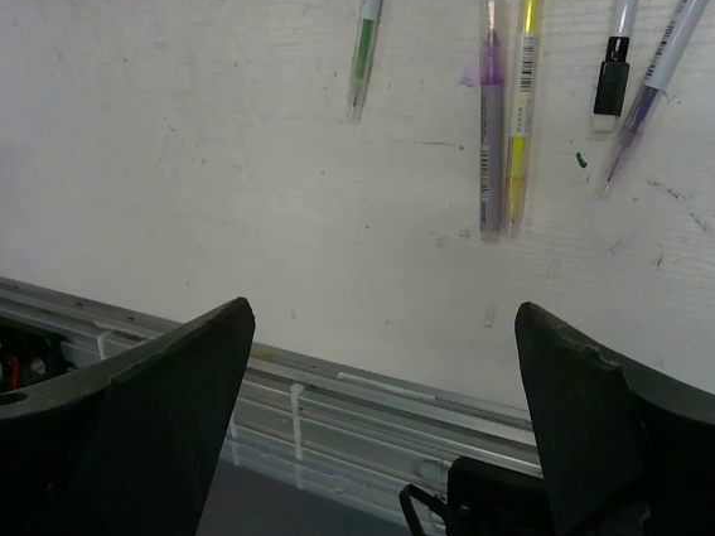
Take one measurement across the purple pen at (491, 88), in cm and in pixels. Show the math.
Physical span ≈ 12.2 cm
Edges: (490, 240), (492, 0)
Span in the image = √((492 − 490)² + (240 − 0)²) = 240 px
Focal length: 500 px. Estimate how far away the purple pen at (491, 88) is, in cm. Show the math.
Depth = focal length × physical span ÷ span in the image = 500 × 12.2 ÷ 240 = 25.4 cm
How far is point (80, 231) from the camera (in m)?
0.42
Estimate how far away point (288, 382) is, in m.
0.38
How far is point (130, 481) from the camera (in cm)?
8.5
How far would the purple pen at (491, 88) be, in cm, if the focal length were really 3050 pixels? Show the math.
Depth = focal length × physical span ÷ span in the image = 3050 × 12.2 ÷ 240 = 155.0 cm
